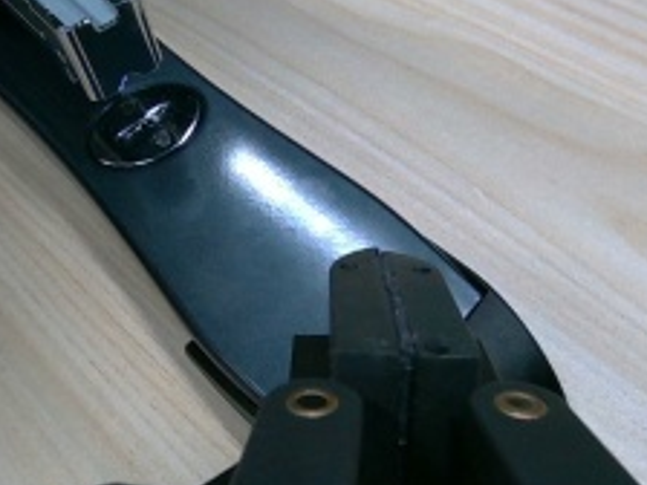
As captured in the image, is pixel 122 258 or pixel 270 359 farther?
pixel 122 258

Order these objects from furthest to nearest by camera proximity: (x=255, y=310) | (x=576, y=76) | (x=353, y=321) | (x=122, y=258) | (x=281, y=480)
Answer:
(x=576, y=76) → (x=122, y=258) → (x=255, y=310) → (x=353, y=321) → (x=281, y=480)

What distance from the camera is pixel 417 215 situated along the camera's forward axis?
0.15 m

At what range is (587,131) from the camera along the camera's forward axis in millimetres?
158

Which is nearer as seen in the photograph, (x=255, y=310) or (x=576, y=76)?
(x=255, y=310)

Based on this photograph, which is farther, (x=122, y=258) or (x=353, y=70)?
(x=353, y=70)

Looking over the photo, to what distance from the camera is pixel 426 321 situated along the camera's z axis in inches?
3.26

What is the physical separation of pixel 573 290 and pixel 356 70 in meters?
0.08

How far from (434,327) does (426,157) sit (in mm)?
83

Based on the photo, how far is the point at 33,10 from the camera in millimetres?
138

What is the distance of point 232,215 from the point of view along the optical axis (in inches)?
5.23

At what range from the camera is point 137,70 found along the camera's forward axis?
152mm

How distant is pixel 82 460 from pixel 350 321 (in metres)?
0.07

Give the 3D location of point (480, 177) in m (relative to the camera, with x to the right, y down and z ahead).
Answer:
(0.038, -0.016, 0.153)

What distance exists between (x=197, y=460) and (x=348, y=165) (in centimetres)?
7.8

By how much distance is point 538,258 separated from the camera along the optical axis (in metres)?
0.14

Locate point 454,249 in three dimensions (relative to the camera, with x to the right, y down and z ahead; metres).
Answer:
(0.030, 0.002, 0.142)

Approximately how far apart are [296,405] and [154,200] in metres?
0.08

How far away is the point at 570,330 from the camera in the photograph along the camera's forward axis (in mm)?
130

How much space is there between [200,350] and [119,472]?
1.09 inches

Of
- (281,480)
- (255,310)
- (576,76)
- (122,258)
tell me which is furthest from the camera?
(576,76)

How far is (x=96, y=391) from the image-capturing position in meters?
0.13

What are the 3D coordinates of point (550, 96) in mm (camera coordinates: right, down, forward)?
(59, -38, 165)
